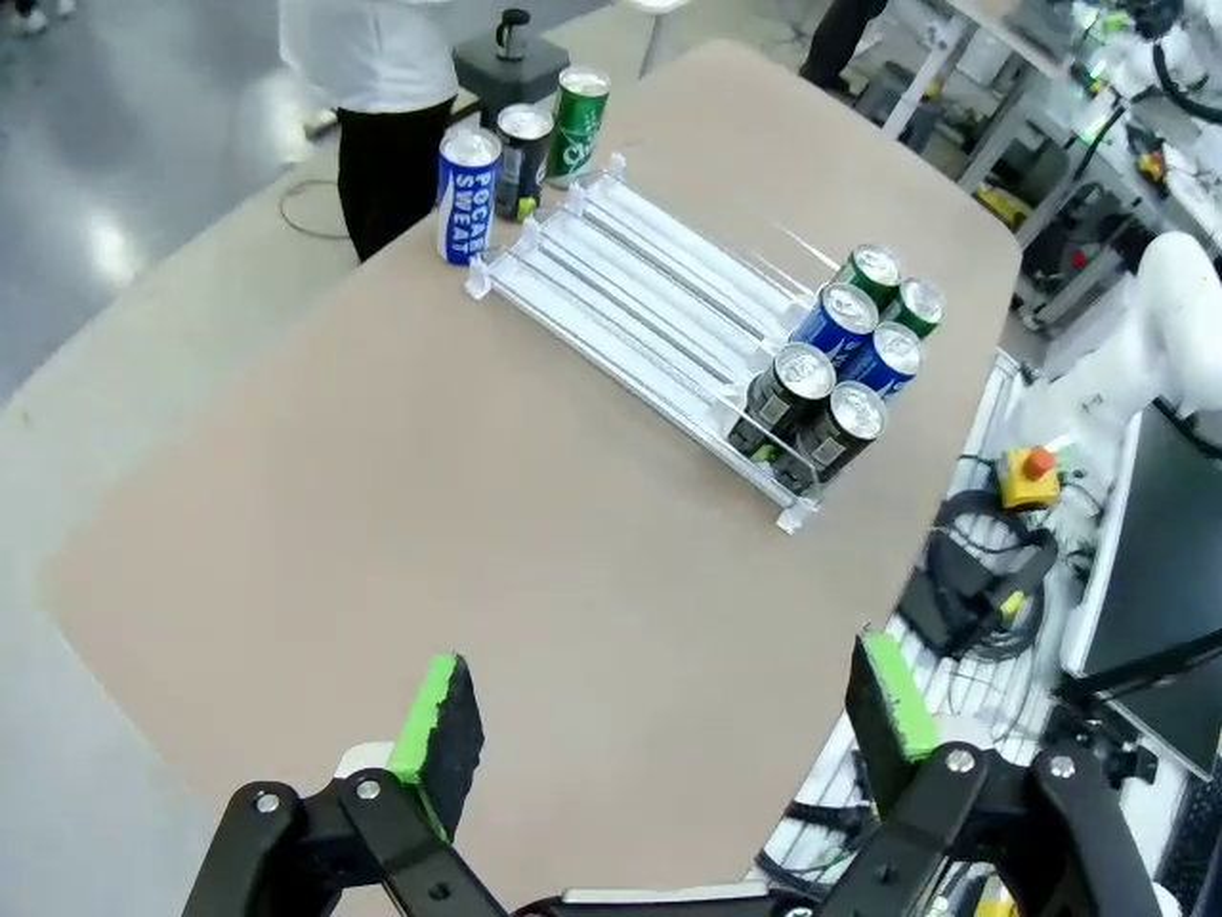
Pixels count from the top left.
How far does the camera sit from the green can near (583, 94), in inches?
The z-distance from the camera to the green can near (583, 94) is 23.8in.
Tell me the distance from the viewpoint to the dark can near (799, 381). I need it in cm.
The dark can near (799, 381) is at a depth of 51.4cm.
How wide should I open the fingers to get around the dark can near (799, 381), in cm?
The dark can near (799, 381) has a width of 4.7cm.
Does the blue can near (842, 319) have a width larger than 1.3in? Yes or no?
Yes
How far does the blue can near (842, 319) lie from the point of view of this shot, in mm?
The blue can near (842, 319) is at a depth of 533mm.
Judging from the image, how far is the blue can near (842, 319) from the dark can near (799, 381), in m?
The straight-line distance between the blue can near (842, 319) and the dark can near (799, 381) is 0.072m.
